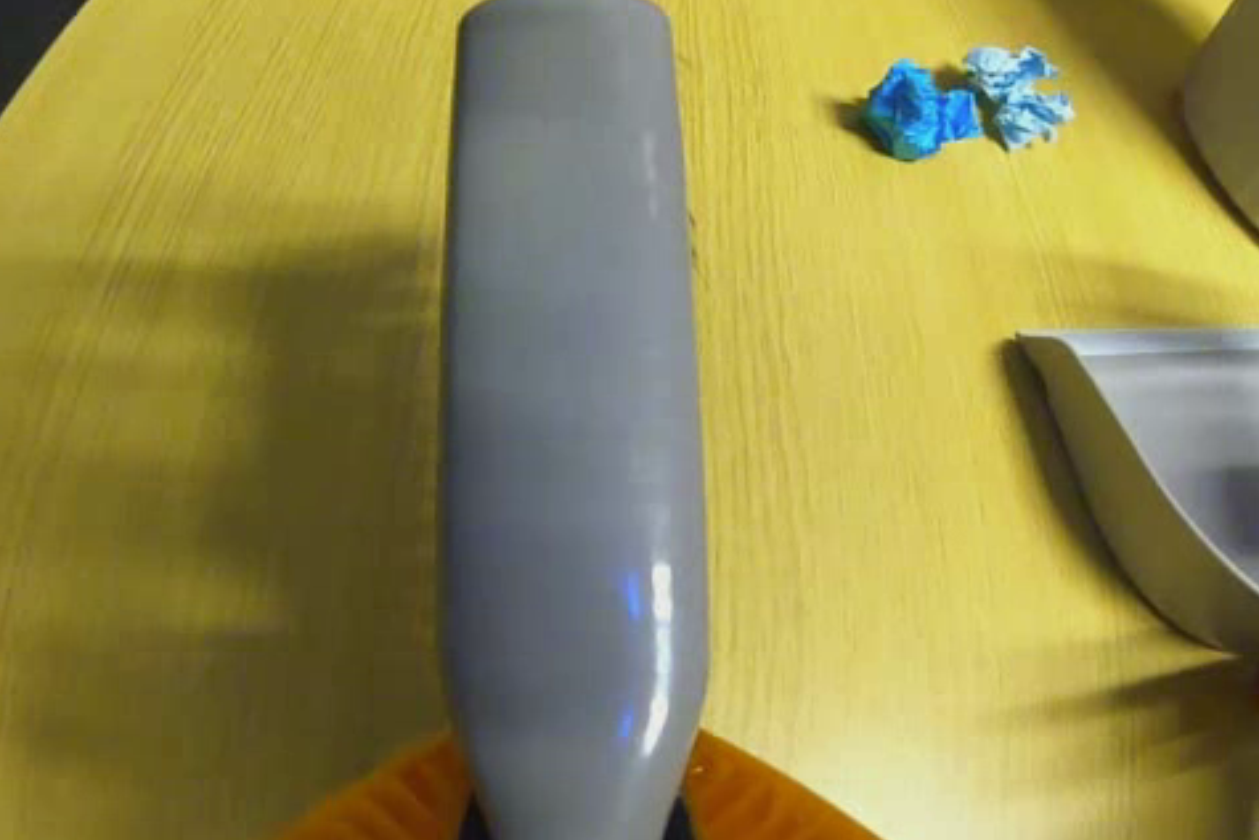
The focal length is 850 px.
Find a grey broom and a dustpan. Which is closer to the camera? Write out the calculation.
Grey broom: at (568, 388), depth ≈ 11.1 cm
Dustpan: at (1249, 483), depth ≈ 24.7 cm
Depths: 11.1 < 24.7
Answer: grey broom
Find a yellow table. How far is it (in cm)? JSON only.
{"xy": [163, 443], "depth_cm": 22.2}
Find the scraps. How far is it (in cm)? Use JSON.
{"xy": [950, 115], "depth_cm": 30.2}
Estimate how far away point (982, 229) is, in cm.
30.0
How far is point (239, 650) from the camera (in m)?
0.194
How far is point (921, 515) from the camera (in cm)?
23.5
